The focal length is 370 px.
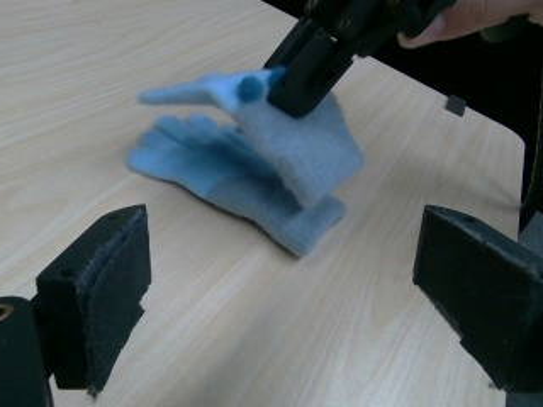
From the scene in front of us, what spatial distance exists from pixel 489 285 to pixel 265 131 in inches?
4.89

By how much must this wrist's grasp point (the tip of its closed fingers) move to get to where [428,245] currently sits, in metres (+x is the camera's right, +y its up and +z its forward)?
(0.036, -0.003, -0.020)

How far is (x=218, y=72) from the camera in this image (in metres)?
0.330

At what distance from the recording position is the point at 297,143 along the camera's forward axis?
18.4 centimetres

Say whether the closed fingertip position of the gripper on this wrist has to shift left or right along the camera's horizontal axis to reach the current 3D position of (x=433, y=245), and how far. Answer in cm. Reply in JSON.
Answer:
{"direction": "right", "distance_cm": 3.6}

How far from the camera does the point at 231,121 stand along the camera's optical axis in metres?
0.282

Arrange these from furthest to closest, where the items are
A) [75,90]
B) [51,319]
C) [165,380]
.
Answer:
[75,90], [165,380], [51,319]

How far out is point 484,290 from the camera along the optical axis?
7.7 centimetres

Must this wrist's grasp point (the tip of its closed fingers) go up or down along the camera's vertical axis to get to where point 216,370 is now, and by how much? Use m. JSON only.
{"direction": "down", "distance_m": 0.063}

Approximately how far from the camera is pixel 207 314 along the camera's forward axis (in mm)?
169

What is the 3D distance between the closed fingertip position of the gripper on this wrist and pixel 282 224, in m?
0.085

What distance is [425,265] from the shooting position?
9.5cm

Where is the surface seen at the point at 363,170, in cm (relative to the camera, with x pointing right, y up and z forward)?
(7.1, 2.6, 29.0)

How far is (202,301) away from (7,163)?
13.2 centimetres

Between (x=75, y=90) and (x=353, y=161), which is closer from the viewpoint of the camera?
(x=353, y=161)

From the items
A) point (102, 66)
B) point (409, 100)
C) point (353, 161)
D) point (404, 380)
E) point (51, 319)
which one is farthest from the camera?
point (409, 100)

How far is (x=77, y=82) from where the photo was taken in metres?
0.259

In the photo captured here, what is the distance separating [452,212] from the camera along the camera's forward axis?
3.63 inches

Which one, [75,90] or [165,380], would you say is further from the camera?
[75,90]

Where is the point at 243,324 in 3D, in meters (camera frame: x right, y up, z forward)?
(-0.013, -0.057, 0.171)

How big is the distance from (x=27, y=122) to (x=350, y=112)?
0.860 ft

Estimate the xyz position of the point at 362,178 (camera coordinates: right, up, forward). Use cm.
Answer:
(6.8, 1.9, 28.2)

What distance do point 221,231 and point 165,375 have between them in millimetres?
82

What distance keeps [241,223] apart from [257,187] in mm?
23

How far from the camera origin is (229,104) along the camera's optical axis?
0.171 metres

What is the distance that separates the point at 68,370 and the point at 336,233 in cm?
18.4

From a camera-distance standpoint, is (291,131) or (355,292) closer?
(291,131)
